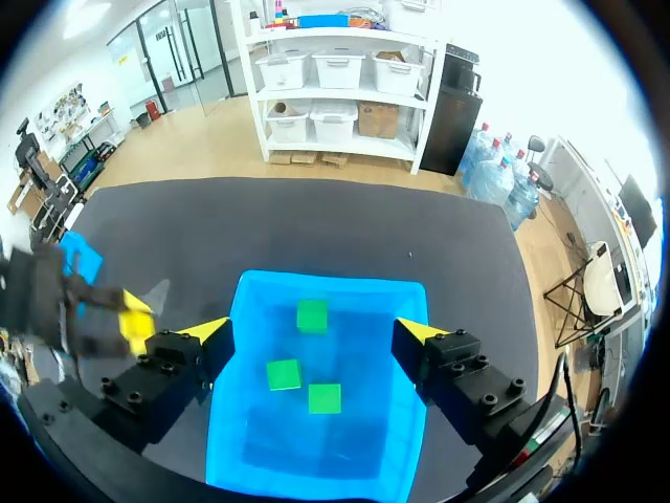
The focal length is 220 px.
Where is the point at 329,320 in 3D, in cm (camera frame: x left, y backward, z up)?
(-0.8, -23.2, -8.2)

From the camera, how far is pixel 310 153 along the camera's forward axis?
1505mm

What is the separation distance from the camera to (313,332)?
22.1 centimetres

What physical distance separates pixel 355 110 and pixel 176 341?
1512 millimetres

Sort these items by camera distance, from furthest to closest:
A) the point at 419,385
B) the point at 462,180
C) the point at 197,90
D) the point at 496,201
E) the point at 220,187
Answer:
the point at 197,90 > the point at 462,180 > the point at 496,201 > the point at 220,187 > the point at 419,385

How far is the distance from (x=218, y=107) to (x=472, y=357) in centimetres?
342.1

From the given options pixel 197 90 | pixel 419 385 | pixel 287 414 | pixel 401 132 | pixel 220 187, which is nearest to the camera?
pixel 419 385

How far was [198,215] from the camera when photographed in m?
0.339

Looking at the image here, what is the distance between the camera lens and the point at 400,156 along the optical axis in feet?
4.427

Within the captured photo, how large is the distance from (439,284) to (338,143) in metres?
1.340

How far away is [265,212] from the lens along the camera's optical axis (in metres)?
0.332

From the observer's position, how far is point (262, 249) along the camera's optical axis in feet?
0.967

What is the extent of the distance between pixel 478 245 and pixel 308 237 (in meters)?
0.261

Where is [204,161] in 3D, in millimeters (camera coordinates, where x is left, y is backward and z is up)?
(1031, -1656, 730)

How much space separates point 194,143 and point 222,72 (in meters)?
1.460

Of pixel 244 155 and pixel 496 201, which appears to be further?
pixel 244 155

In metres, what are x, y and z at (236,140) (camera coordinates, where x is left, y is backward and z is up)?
(0.800, -1.794, 0.969)

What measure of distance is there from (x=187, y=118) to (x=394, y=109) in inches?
110.56

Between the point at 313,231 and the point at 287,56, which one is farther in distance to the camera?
the point at 287,56

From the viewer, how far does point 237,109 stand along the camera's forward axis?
7.416ft

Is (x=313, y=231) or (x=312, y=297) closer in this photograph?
(x=312, y=297)

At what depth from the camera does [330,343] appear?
218 millimetres

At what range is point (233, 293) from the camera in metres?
0.260
